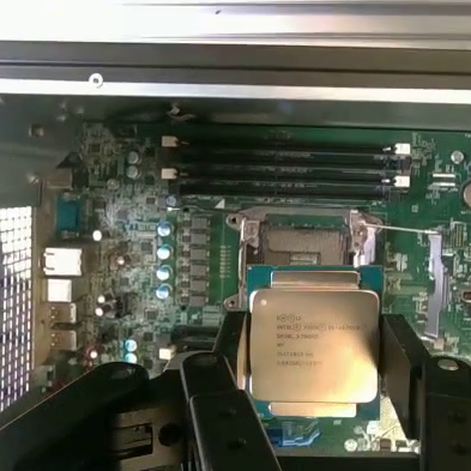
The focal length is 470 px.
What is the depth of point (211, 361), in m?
0.11
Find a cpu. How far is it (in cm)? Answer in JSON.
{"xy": [313, 345], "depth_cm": 14.2}
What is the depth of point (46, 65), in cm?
16.6
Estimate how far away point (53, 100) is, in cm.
23.6
